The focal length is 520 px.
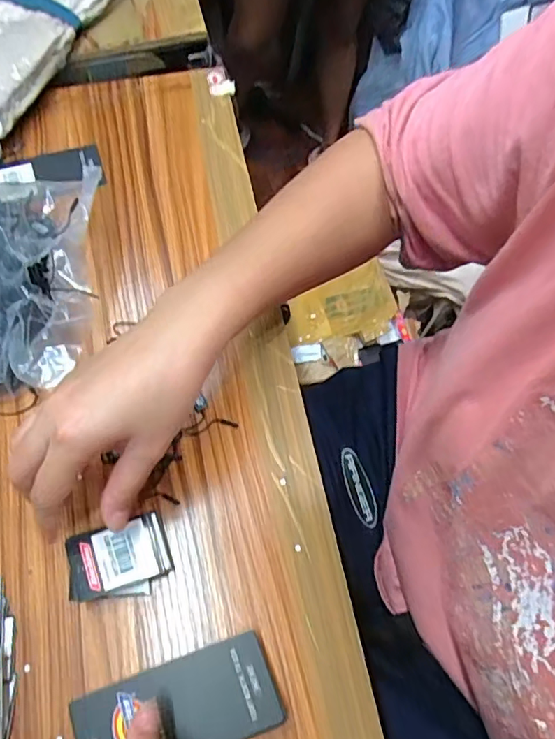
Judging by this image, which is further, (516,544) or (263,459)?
(263,459)

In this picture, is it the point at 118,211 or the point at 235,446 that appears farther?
the point at 118,211

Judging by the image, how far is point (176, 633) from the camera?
0.30 m

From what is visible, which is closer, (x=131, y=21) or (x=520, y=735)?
(x=520, y=735)

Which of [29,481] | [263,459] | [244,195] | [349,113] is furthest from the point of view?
[349,113]

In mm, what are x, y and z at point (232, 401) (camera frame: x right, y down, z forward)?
(-33, 25, 365)

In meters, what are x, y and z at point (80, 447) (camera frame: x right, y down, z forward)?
(-0.098, 0.040, 0.249)

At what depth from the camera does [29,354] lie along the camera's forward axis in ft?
1.08

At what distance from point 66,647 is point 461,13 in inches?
39.87

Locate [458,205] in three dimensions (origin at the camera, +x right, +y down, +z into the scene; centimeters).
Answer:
(10.2, -9.1, 32.1)

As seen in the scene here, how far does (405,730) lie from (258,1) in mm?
1242

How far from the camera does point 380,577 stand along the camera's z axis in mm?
407

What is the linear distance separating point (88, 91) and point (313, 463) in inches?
15.83

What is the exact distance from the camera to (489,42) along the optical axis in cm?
96.2

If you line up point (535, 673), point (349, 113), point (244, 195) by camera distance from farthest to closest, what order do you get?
1. point (349, 113)
2. point (244, 195)
3. point (535, 673)

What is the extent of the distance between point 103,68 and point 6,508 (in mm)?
417

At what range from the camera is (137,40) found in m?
0.53

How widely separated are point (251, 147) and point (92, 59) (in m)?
1.28

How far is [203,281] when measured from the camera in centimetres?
29.6

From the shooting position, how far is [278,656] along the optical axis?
0.29 meters

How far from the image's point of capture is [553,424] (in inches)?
9.23

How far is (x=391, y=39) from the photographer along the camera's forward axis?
147.6 cm

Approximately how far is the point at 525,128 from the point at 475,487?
168 mm
